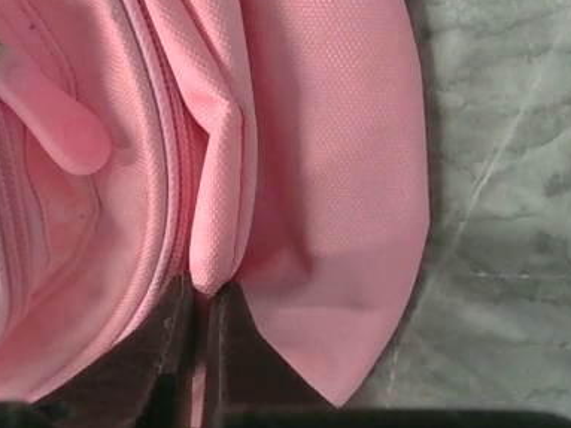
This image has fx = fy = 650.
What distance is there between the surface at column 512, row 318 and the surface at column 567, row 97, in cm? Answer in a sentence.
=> Taking depth into account, the surface at column 512, row 318 and the surface at column 567, row 97 are 4.9 centimetres apart.
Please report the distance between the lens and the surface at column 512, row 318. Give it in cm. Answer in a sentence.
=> The camera sees the surface at column 512, row 318 at a depth of 14.5 centimetres.
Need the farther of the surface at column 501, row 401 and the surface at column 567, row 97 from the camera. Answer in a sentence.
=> Between the surface at column 567, row 97 and the surface at column 501, row 401, the one that lies farther from the camera is the surface at column 501, row 401.
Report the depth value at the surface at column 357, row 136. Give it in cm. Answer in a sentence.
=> The scene depth at the surface at column 357, row 136 is 14.1 centimetres.
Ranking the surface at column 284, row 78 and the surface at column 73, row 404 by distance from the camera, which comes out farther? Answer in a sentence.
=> Of the two, the surface at column 284, row 78 and the surface at column 73, row 404, the farther is the surface at column 284, row 78.
